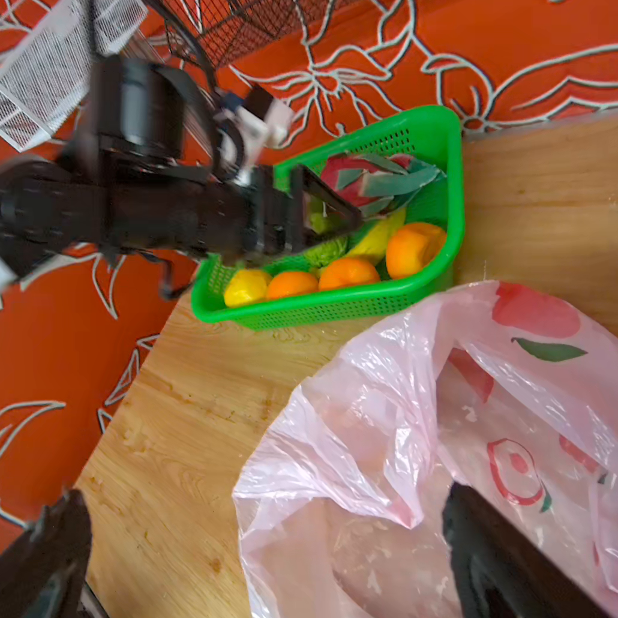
Q: Along the approach axis only, how far from the fingertips to the green basket at (x=329, y=305)? Report lengths in cm.
A: 34.0 centimetres.
Q: am i left of the green basket at (x=329, y=305)
Reply YES or NO.
A: YES.
